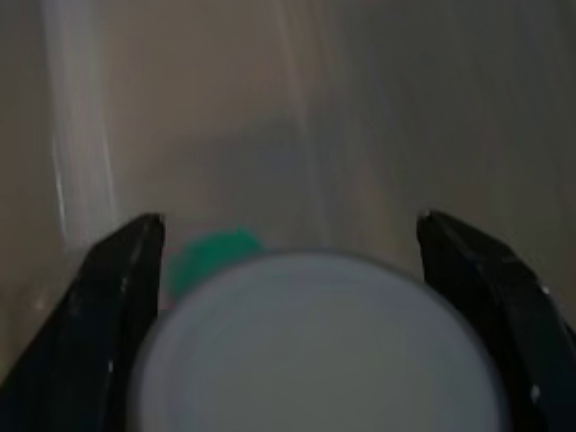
nearer item, pixel x=462, y=275 vs pixel x=4, y=407 = Pixel x=4, y=407.
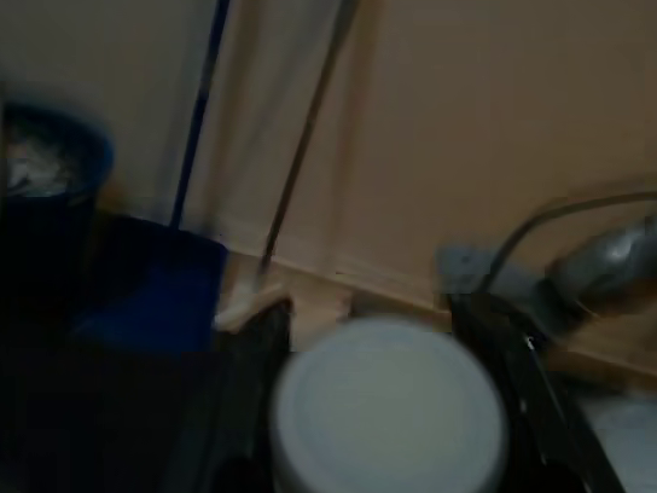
nearer item, pixel x=54, y=170 vs the cap at x=384, y=418 = The cap at x=384, y=418.
